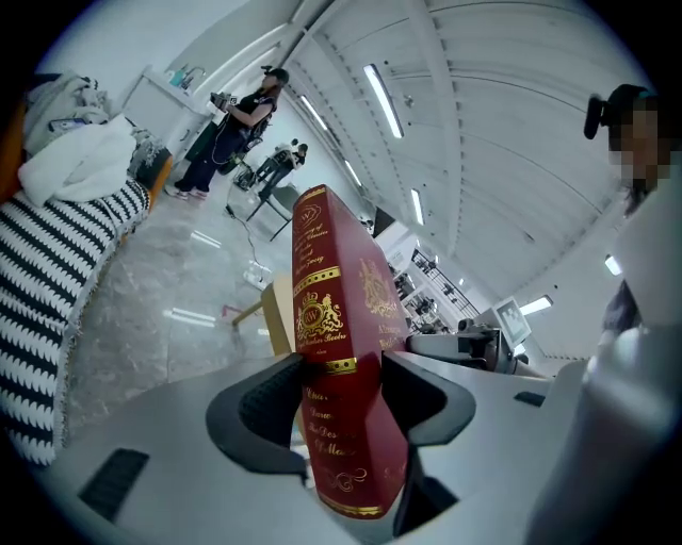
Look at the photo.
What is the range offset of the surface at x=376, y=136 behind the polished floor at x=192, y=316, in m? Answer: 2.16 meters more distance.
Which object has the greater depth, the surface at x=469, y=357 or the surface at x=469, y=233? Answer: The surface at x=469, y=233 sits farther back.
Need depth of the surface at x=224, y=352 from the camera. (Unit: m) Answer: 0.70 meters, roughly.
